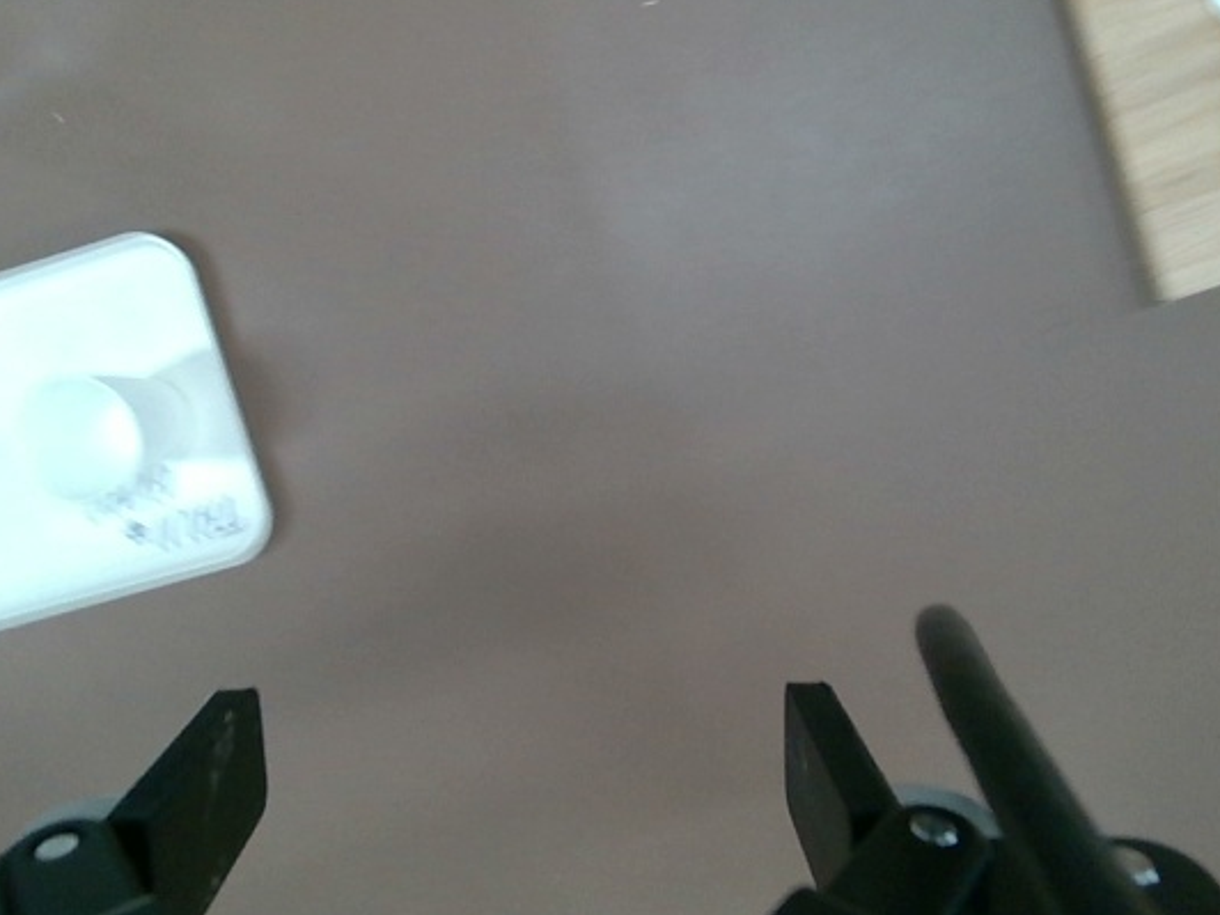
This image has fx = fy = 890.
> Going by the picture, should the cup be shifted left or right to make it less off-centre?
right
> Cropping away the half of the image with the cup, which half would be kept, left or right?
right
